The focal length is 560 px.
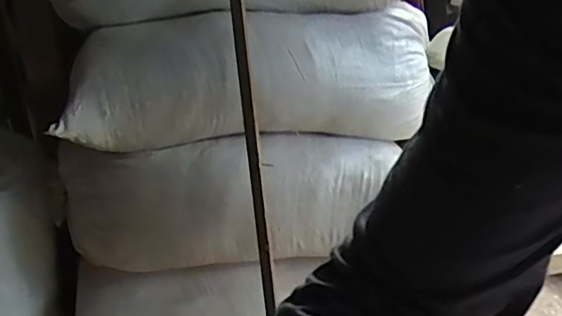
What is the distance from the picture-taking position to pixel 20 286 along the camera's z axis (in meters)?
1.325

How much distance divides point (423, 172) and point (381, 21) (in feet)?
3.232

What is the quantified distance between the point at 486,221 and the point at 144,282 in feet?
3.645

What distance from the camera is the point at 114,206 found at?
1169mm

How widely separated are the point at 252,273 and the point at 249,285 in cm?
2.6

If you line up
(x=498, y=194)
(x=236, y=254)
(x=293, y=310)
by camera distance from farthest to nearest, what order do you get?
(x=236, y=254), (x=293, y=310), (x=498, y=194)

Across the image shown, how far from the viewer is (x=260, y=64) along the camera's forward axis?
3.757 feet

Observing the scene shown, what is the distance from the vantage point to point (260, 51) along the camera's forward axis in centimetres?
113.9

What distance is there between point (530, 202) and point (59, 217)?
130.8 cm

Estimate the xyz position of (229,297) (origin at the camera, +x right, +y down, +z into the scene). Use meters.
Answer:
(-0.116, 0.314, 1.272)

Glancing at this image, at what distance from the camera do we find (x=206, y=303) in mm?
1264

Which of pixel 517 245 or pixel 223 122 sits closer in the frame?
pixel 517 245

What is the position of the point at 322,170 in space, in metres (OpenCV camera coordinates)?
(0.088, 0.026, 1.204)

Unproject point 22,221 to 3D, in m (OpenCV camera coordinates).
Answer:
(-0.610, 0.149, 1.318)

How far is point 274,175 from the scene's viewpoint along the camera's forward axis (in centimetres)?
113.9

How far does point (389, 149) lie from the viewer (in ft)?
4.152

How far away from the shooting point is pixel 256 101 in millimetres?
1141

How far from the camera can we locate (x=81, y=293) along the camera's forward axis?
50.51 inches

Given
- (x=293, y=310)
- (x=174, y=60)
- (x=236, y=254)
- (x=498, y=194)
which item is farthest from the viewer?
(x=236, y=254)

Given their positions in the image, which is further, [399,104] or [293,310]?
[399,104]

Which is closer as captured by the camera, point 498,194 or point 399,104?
point 498,194

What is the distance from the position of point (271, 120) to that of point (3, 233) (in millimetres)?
681

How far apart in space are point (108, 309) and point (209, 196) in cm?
39.5
